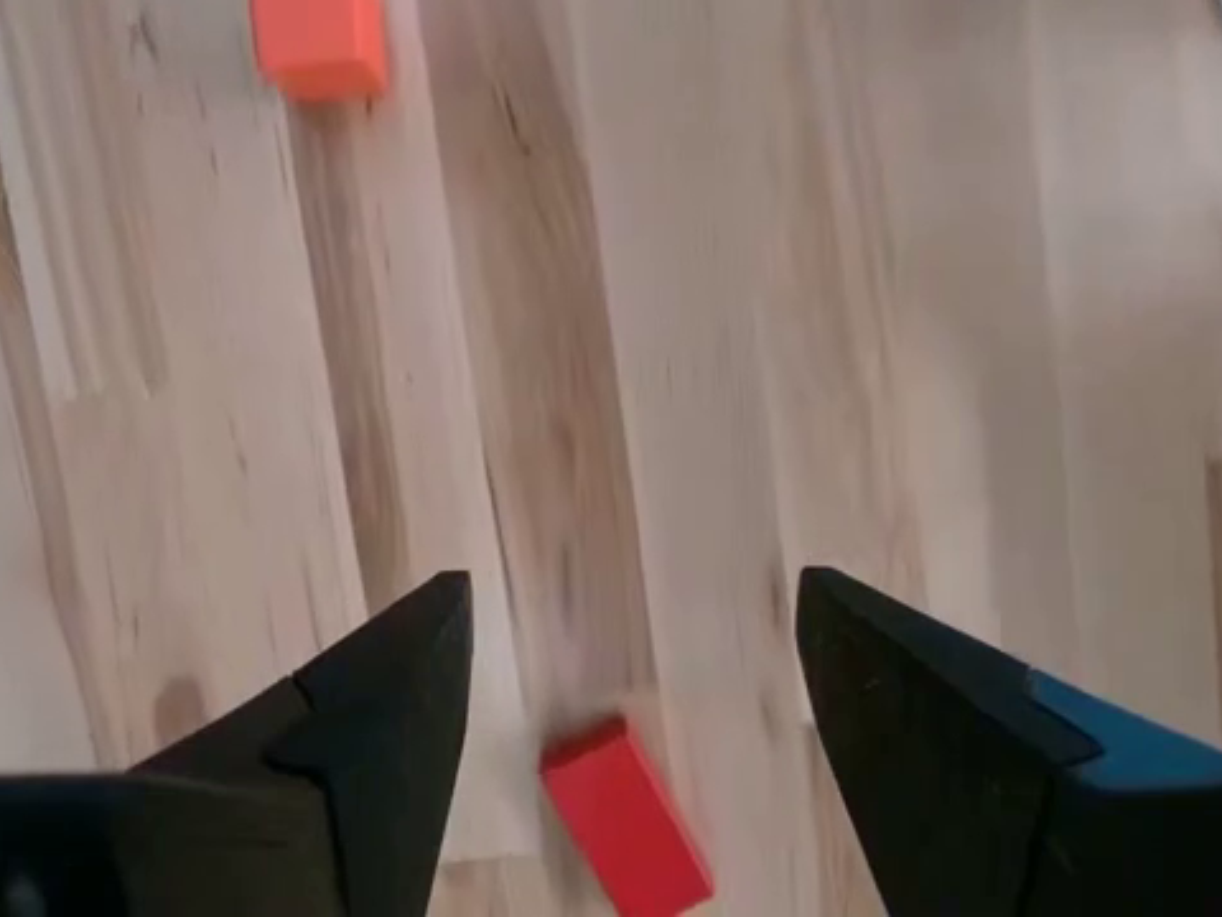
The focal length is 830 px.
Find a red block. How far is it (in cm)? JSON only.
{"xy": [607, 790], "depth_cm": 25.0}
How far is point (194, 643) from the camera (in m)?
0.259
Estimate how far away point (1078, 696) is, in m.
0.070
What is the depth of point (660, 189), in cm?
24.8
